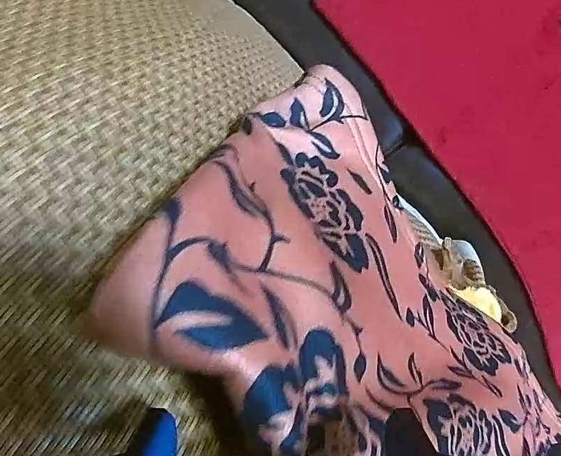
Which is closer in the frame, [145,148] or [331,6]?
[145,148]

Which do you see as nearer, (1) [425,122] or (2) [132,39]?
(2) [132,39]

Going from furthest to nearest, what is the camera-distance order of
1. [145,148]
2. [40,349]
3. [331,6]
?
[331,6] > [145,148] > [40,349]

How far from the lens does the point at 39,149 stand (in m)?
0.129

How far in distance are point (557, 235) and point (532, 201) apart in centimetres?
7.3

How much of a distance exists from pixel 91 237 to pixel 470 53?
49.1 cm

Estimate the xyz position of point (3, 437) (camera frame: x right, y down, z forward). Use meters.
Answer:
(-0.071, 0.050, 0.084)

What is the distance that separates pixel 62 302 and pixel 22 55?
10.7 centimetres

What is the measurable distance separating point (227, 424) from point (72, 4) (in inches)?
8.36

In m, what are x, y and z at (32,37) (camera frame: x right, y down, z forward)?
(-0.104, -0.087, 0.153)

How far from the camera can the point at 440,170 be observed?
0.499 m

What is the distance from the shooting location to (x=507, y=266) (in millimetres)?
537

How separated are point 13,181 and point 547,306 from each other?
65.7 cm

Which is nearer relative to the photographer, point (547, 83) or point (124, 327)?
point (124, 327)

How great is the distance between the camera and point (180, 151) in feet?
0.581

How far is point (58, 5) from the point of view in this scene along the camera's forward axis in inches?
7.00

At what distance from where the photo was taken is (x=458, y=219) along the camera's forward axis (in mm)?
514

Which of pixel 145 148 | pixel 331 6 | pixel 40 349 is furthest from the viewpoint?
pixel 331 6

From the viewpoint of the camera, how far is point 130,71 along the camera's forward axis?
186mm

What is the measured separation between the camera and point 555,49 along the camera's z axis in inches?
18.80

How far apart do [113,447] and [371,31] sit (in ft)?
1.529

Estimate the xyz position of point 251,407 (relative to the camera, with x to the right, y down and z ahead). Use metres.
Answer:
(-0.008, 0.050, 0.113)

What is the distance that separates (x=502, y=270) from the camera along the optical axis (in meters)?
0.537
